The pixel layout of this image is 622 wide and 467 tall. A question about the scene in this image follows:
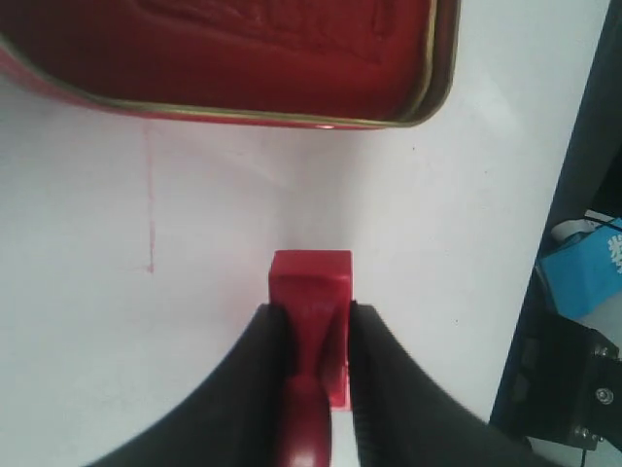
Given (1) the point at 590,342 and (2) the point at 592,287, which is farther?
(2) the point at 592,287

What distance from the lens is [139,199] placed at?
11.3 centimetres

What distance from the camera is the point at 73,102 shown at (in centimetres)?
9.4

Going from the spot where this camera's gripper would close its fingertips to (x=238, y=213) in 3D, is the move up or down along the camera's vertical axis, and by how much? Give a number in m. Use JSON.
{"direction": "up", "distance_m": 0.031}

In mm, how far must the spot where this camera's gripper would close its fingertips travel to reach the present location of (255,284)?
27

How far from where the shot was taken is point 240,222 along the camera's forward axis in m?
0.133

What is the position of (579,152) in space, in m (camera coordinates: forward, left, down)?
(0.412, -0.230, -0.051)

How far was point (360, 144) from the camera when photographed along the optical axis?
0.530 ft

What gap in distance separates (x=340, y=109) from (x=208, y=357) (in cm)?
8.0

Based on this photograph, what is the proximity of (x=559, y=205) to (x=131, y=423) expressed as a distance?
439 mm

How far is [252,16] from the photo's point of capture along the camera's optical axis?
121mm

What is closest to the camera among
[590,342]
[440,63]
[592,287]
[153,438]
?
[153,438]

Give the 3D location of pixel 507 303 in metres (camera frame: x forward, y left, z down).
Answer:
(0.247, -0.102, 0.047)

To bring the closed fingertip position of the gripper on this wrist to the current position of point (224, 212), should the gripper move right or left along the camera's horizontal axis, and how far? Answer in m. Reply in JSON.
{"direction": "left", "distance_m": 0.025}

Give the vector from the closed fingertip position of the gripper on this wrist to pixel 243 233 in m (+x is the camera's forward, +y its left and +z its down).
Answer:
(0.014, 0.020, -0.026)

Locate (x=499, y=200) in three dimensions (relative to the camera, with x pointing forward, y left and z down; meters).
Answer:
(0.229, -0.090, -0.005)

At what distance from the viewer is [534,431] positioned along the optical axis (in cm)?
30.5

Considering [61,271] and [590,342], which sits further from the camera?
[590,342]

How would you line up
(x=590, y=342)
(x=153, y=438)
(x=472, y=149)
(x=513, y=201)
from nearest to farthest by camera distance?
(x=153, y=438) → (x=472, y=149) → (x=513, y=201) → (x=590, y=342)

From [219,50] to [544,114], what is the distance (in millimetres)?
198

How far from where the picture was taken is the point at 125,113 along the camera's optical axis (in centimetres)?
9.6

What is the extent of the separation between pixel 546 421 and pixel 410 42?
0.262 m

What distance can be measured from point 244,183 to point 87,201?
1.60 inches

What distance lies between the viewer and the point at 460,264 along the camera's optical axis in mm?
212

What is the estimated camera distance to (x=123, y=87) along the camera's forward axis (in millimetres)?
102

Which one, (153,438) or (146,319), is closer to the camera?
(153,438)

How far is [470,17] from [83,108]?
0.519 feet
